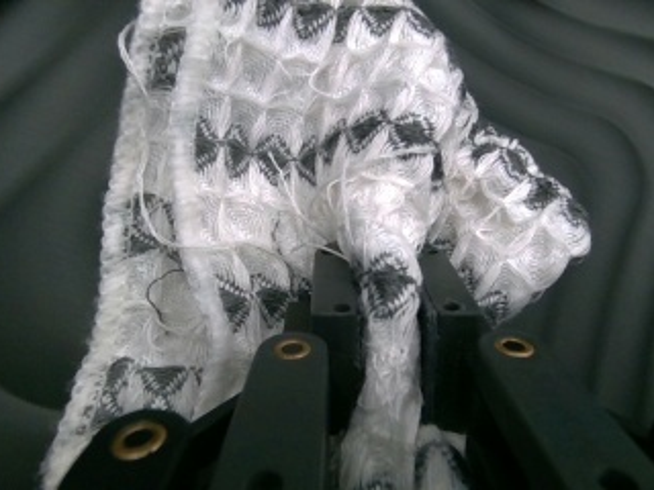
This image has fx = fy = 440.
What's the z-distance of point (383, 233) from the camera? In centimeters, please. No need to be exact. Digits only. 9
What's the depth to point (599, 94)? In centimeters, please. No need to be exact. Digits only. 19
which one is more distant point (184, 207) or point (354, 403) point (184, 207)
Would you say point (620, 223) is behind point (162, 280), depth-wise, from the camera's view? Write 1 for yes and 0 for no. 1
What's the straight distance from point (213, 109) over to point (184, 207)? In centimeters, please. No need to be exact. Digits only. 3
